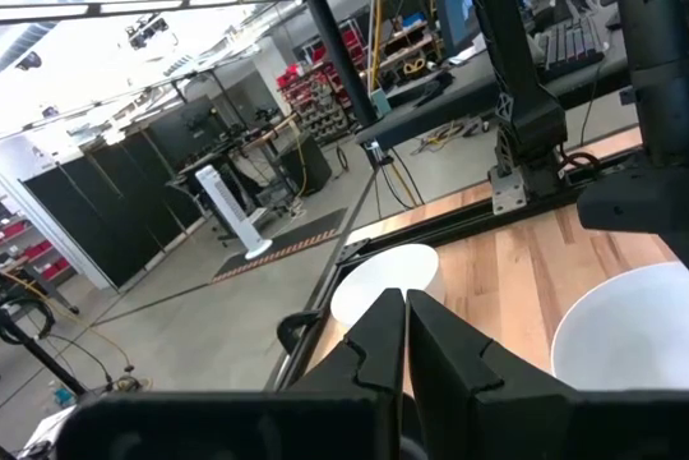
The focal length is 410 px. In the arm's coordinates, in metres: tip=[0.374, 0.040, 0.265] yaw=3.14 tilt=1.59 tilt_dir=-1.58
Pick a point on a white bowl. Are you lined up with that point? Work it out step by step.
White bowl: pixel (664, 331)
Going straight down, the gripper lands: below the image
Offset right in the image ≈ 0.151 m
Offset up in the image ≈ 0.189 m
Image right, in the arm's axes = (cos(yaw), sin(yaw)) = (cos(3.14), sin(3.14)) = (-1.000, 0.002)
Image up, in the arm's axes = (-sin(yaw), cos(yaw)) = (-0.002, -1.000)
Move = offset right × image right + offset up × image up = 0.151 × (-1.000, 0.002) + 0.189 × (-0.002, -1.000) = (-0.151, -0.189) m
Target = tip + move = (0.374, 0.040) + (-0.151, -0.189) = (0.223, -0.149) m
Distance to move = √((-0.151)² + (-0.189)²) = 0.242 m
Lined up (within 0.02 m)? 0.242 ≥ 0.02, so no
